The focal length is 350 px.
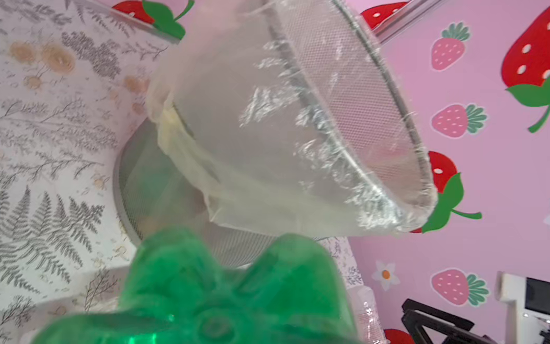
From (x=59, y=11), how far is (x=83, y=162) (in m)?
0.21

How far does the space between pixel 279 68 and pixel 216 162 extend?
3.13 inches

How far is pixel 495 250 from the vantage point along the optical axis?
28.45 inches

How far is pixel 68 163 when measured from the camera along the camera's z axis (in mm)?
370

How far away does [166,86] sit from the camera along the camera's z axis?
300 mm

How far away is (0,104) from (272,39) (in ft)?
1.01

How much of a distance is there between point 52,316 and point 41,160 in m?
0.15

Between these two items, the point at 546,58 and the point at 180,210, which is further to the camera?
the point at 546,58

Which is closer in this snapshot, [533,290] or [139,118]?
[533,290]

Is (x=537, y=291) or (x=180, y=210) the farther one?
(x=537, y=291)

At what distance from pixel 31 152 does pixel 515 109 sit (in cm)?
79.9

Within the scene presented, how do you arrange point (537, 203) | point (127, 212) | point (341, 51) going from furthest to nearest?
point (537, 203), point (341, 51), point (127, 212)

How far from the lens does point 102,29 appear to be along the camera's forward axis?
0.48 metres

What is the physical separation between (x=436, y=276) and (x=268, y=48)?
0.70 metres

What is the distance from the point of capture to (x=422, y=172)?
0.39 meters

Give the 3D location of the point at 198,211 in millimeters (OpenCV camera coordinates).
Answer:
(-76, 36, 333)

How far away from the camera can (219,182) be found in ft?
0.87

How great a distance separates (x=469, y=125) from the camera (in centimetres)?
75.6

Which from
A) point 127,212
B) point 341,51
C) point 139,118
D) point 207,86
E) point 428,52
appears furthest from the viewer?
point 428,52

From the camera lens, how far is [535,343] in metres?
0.39

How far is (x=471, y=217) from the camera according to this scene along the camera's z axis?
0.75 m

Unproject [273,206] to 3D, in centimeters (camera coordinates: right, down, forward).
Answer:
(-0.3, 2.4, 25.8)

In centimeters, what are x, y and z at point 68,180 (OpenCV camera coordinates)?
(-22.8, 0.8, 36.2)
